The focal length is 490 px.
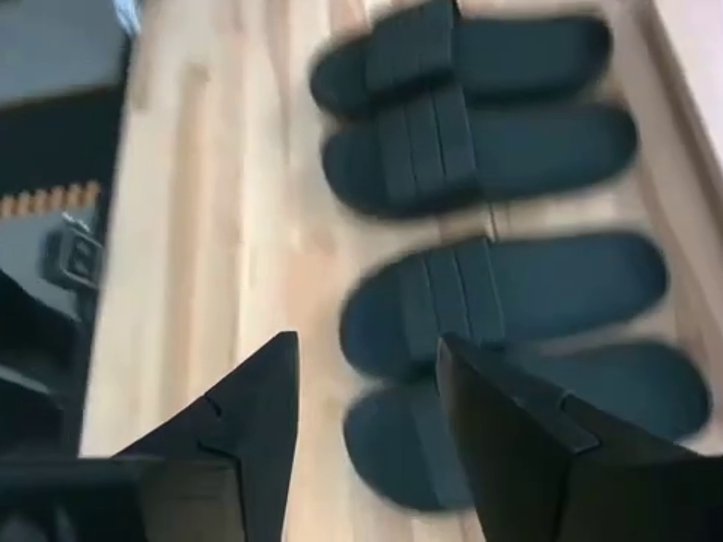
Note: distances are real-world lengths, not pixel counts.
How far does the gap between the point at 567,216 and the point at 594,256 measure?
4.0 centimetres

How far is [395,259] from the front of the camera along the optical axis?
0.39 metres

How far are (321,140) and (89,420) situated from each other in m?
0.33

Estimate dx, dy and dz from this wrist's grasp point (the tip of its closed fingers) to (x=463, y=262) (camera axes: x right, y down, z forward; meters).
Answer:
(0.071, -0.024, 0.259)

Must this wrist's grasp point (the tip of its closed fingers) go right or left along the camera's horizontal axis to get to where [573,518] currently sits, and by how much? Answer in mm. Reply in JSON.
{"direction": "right", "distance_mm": 22}

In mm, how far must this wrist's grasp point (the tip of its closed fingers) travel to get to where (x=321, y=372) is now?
289

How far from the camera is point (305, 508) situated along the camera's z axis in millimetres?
353

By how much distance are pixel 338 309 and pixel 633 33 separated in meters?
0.37

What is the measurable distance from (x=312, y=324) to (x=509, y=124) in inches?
9.25

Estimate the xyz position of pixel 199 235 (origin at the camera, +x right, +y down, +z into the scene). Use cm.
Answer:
(-15.2, -3.3, 45.3)

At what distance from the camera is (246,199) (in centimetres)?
46.0

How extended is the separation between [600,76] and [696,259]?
174mm

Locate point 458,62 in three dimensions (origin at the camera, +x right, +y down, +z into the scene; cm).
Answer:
(8.6, -18.7, 44.3)

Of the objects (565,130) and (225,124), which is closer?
(565,130)

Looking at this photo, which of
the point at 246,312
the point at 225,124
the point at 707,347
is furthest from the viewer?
the point at 225,124

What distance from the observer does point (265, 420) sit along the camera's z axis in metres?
0.07

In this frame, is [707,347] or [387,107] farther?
[387,107]

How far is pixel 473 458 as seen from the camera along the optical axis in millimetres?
92

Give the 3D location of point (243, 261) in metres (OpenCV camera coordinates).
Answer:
(-0.107, -0.009, 0.437)

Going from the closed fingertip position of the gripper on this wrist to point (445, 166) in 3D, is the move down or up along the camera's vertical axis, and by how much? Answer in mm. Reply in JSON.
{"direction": "up", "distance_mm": 99}

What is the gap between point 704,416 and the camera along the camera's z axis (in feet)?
1.11

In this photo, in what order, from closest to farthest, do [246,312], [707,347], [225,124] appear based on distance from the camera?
[707,347]
[246,312]
[225,124]

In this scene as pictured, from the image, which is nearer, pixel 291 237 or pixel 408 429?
pixel 408 429

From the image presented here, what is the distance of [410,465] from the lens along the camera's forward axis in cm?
34.6

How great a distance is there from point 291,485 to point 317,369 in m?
0.09

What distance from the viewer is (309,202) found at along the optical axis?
0.45 metres

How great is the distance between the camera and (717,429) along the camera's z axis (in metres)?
0.33
